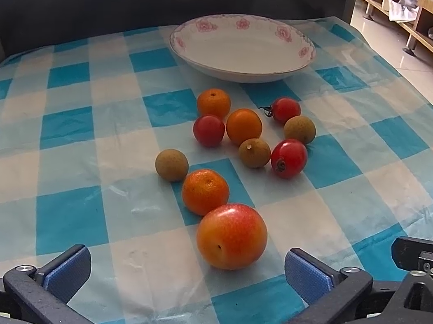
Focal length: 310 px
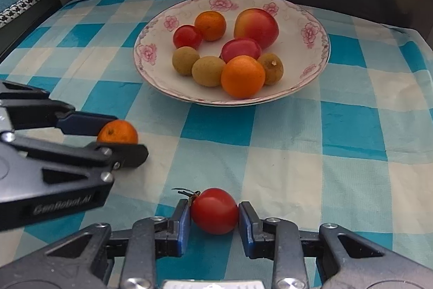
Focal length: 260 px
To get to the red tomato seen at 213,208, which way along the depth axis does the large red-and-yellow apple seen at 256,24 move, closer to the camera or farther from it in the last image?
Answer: Closer.
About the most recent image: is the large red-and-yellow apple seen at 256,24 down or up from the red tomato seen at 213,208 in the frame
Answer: Up.
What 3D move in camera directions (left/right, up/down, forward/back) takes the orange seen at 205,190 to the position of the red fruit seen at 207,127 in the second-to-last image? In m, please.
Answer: 0.004 m to the right / 0.050 m up / 0.050 m forward.
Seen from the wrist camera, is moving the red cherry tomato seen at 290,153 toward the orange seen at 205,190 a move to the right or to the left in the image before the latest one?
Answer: Left.
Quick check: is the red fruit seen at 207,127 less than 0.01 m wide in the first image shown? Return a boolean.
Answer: False
